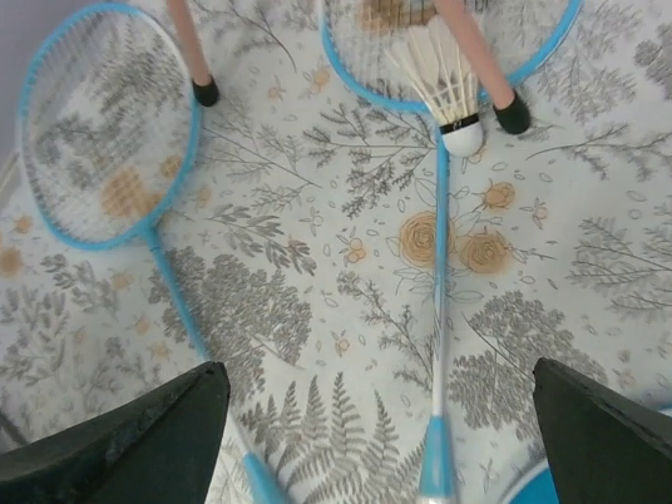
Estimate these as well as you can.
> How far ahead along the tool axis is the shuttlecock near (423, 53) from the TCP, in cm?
approximately 24.0 cm
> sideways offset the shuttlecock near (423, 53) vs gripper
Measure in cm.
right by 2.5 cm
